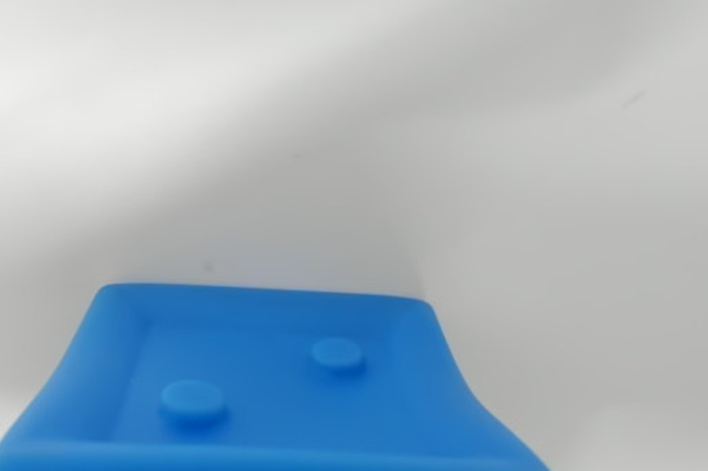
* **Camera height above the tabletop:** 0.110m
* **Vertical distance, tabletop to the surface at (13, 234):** 0.000m
